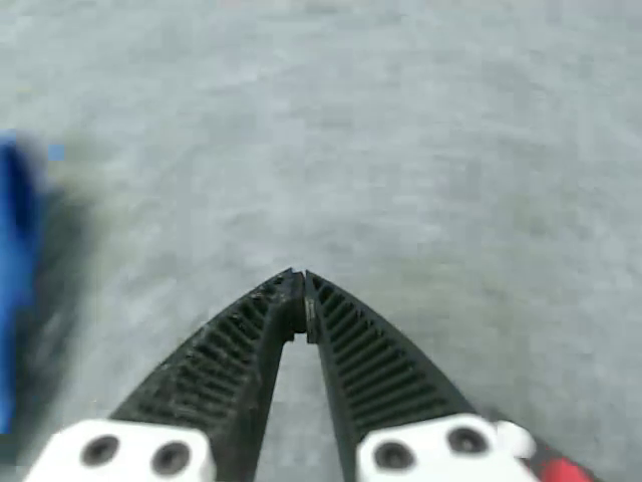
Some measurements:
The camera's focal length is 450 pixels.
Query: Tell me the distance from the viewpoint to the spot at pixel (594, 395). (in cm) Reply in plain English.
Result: It's 17.5 cm away.
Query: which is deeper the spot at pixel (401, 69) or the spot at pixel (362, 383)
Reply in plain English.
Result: The farther one is the spot at pixel (401, 69).
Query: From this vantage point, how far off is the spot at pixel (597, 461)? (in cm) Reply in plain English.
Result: 17.0 cm.
